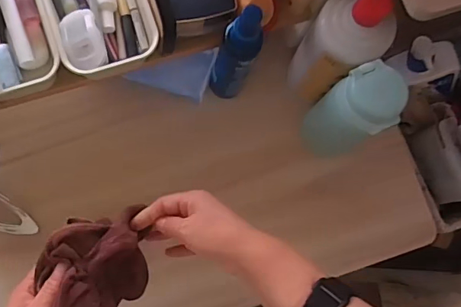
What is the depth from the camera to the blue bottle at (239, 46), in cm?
48.8
